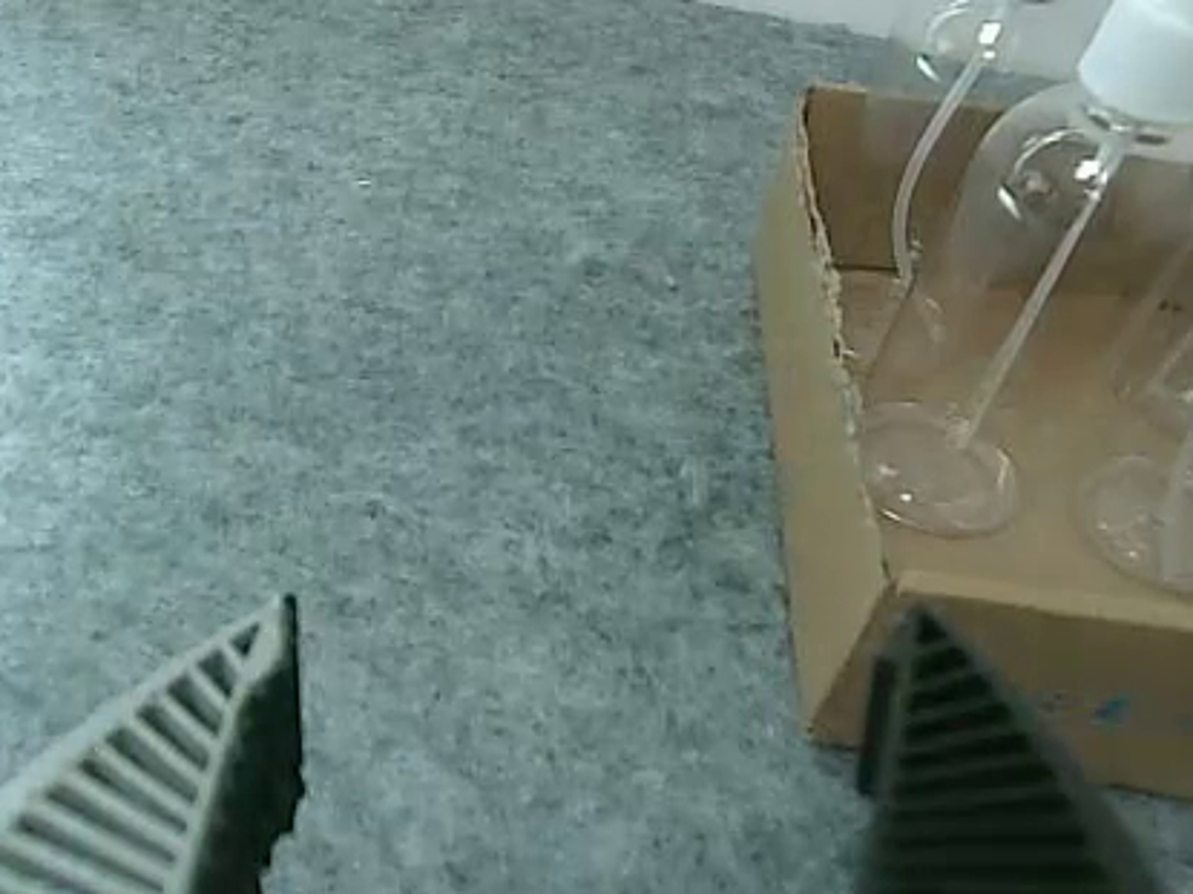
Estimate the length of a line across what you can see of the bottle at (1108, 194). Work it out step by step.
Real size ≈ 4.2 cm
Edge pixels: (993, 127), (1191, 243)
Size in pixels = √((1191 − 993)² + (243 − 127)²) = 229 px
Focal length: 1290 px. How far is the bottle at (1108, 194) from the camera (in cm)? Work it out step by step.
Distance = focal length × real size / size in pixels = 1290 × 4.2 / 229 = 23.7 cm
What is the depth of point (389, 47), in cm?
41.9
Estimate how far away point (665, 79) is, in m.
0.419
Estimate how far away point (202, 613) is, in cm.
26.2
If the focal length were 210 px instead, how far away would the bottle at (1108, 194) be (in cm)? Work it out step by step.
Distance = focal length × real size / size in pixels = 210 × 4.2 / 229 = 3.9 cm
